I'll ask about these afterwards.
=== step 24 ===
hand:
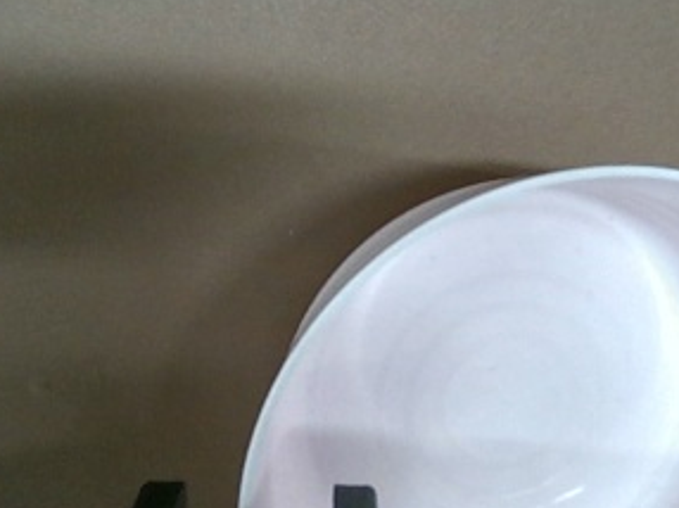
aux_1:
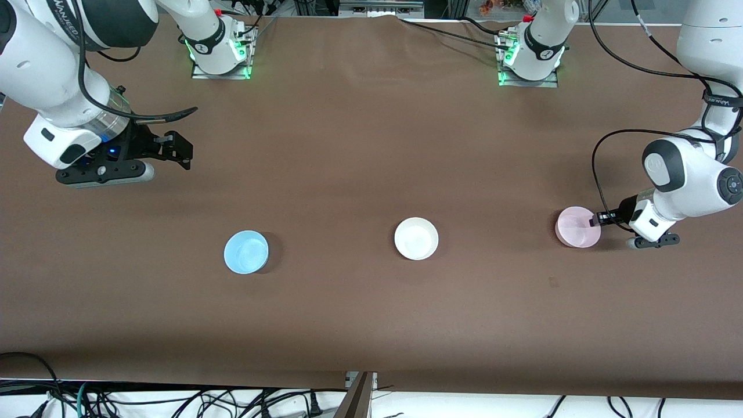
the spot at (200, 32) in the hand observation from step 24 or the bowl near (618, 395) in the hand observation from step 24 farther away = bowl near (618, 395) in the hand observation from step 24
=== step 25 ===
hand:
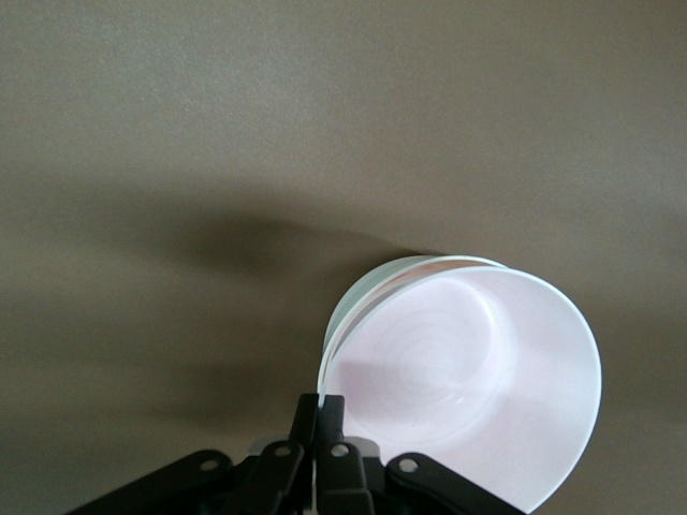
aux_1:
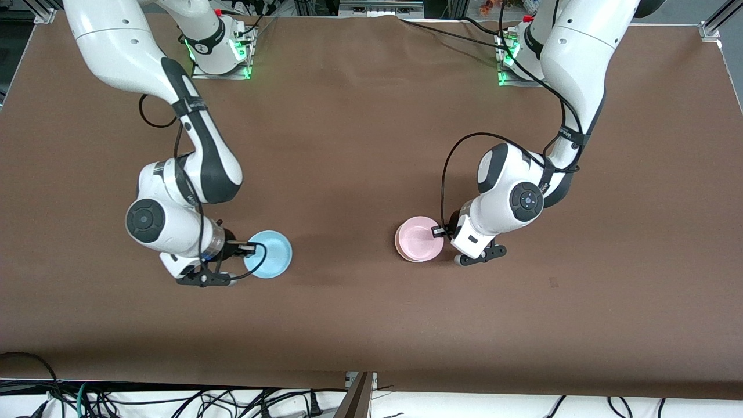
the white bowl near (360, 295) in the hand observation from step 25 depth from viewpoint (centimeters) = 19
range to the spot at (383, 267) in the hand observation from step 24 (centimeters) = 18
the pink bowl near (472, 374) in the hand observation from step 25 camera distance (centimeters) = 22
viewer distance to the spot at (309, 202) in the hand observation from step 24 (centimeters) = 17
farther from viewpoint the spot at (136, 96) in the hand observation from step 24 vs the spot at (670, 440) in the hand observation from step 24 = spot at (670, 440) in the hand observation from step 24
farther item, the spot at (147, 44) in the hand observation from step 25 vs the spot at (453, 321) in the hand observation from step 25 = spot at (453, 321) in the hand observation from step 25
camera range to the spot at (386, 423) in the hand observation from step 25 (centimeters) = 21
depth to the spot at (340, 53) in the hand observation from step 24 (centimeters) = 17
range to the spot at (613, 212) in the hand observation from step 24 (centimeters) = 18
